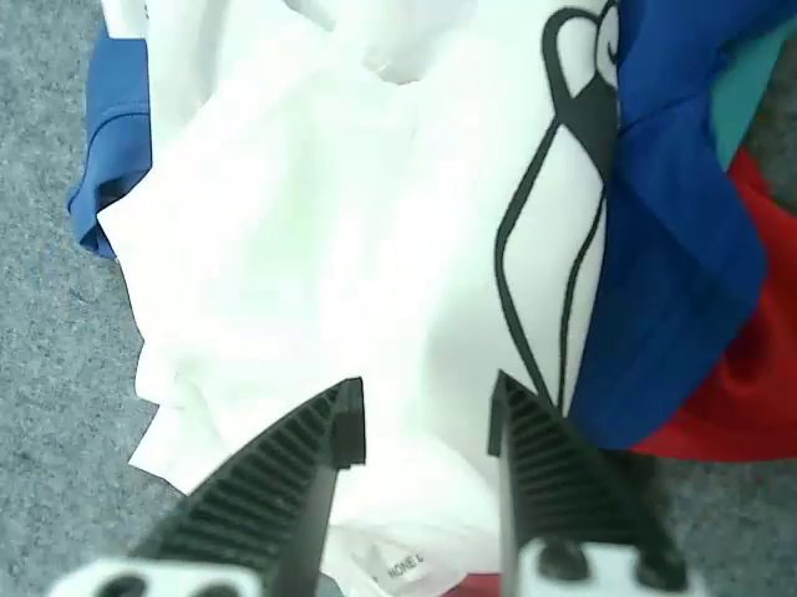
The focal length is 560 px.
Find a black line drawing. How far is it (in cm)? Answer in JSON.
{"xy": [588, 112], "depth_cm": 14.7}
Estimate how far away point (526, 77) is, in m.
0.15
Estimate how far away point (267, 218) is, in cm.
17.7
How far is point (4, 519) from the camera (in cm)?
25.8
